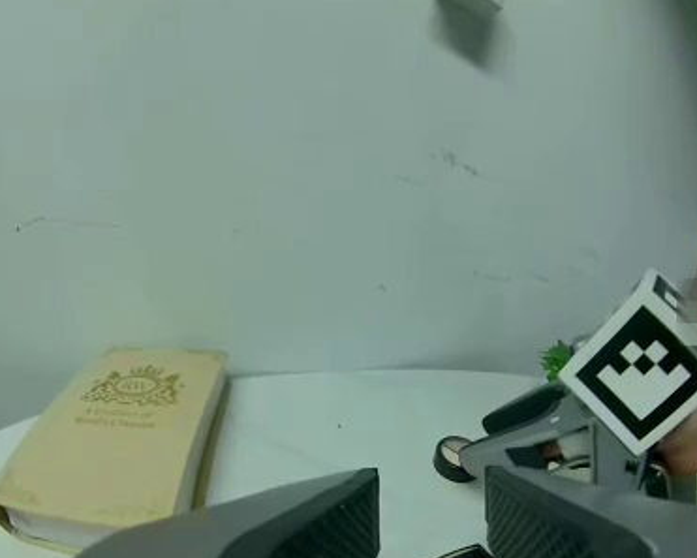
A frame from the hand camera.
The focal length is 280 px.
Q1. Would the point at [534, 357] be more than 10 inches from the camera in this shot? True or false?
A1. true

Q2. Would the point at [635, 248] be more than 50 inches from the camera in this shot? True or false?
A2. false

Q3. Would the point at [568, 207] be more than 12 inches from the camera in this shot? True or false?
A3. true

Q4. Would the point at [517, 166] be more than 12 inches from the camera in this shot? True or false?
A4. true

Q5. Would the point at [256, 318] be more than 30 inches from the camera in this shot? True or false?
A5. false

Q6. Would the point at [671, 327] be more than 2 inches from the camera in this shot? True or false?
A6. true

